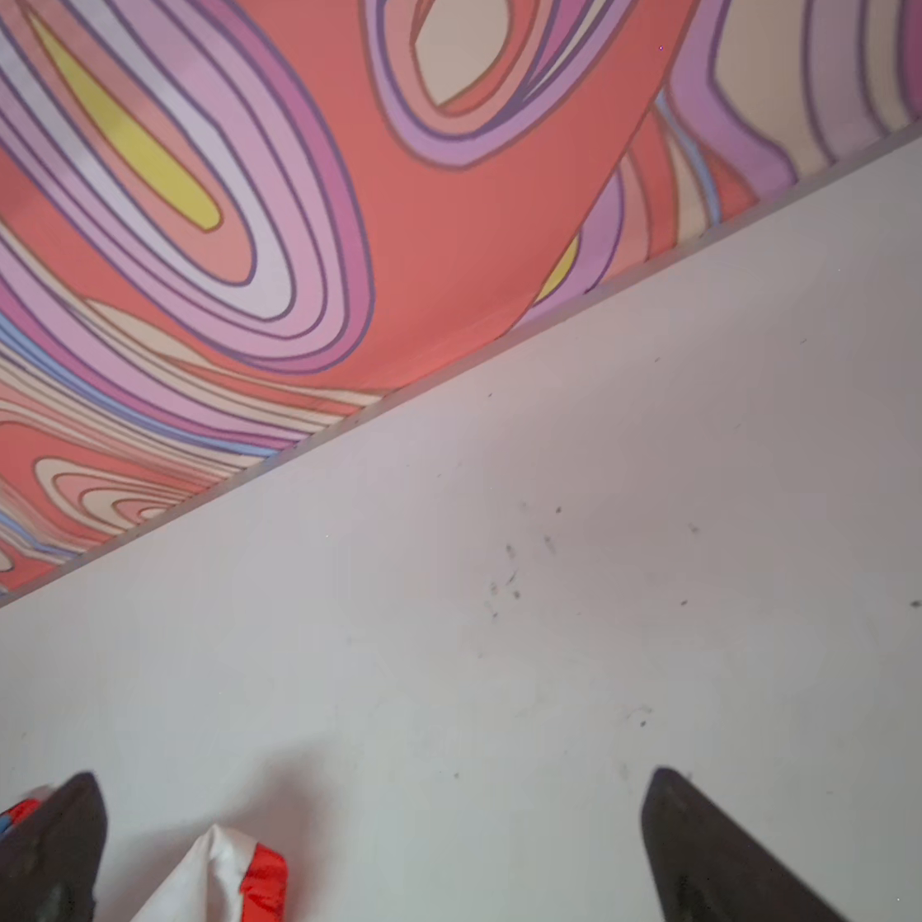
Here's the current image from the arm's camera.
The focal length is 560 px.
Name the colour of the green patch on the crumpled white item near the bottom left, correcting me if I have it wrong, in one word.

Red

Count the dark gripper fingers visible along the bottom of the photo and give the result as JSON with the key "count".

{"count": 2}

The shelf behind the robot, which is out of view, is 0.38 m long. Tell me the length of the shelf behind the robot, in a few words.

0.38 m

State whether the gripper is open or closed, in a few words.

The gripper is open.

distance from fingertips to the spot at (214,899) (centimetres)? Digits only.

24.2

